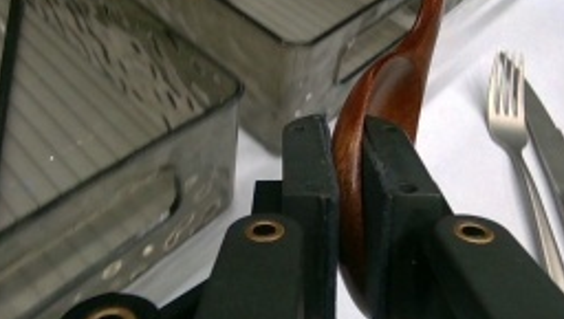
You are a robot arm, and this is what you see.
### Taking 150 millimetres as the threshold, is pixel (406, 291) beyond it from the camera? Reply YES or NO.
NO

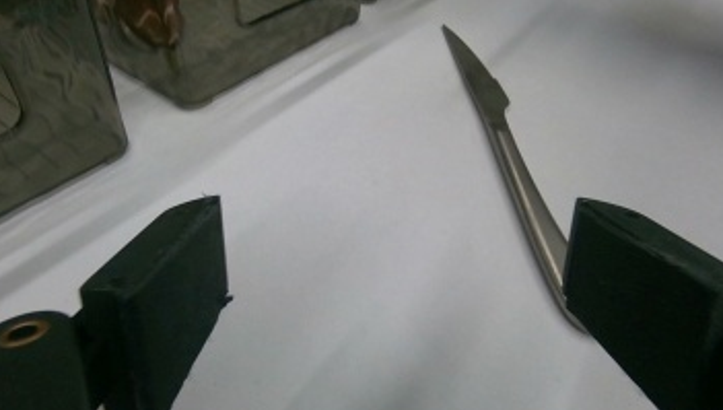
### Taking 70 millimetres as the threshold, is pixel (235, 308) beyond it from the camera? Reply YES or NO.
YES

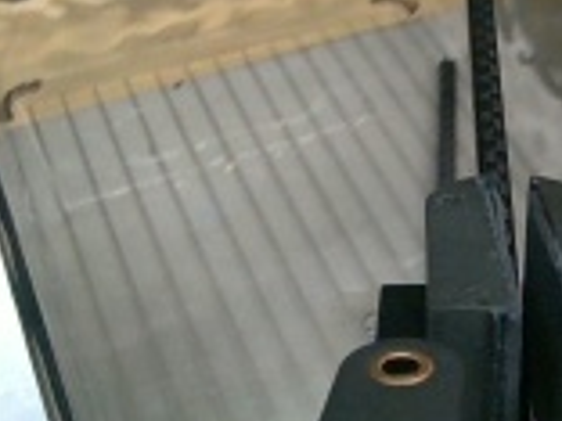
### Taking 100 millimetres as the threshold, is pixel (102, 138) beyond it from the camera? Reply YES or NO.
YES

